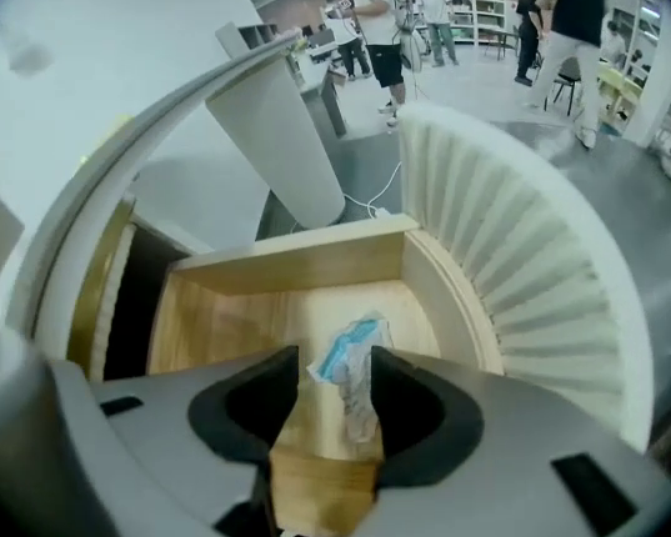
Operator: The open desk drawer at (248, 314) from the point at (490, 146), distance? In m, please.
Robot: roughly 0.282 m
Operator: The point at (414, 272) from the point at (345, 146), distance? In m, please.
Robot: roughly 1.416 m
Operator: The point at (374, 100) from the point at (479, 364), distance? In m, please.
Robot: roughly 2.725 m
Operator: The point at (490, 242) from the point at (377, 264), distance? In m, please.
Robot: roughly 0.106 m
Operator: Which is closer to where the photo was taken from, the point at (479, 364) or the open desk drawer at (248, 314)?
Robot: the point at (479, 364)
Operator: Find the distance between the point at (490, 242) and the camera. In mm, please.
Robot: roughly 66 mm
